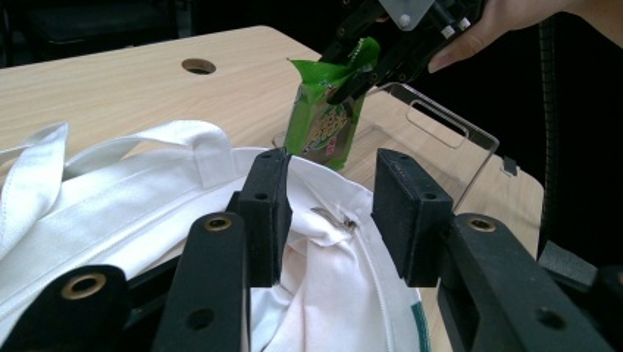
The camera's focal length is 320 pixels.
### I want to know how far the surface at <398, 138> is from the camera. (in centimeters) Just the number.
47.4

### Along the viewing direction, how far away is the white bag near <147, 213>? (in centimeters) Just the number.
19.8

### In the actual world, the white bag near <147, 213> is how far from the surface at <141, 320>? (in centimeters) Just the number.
15.5

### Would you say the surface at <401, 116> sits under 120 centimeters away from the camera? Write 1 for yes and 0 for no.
1

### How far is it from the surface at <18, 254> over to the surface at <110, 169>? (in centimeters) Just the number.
6.4

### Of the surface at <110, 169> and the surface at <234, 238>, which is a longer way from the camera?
surface at <110, 169>

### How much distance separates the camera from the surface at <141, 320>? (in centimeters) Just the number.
6.1

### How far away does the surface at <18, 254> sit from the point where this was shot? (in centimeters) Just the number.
15.3

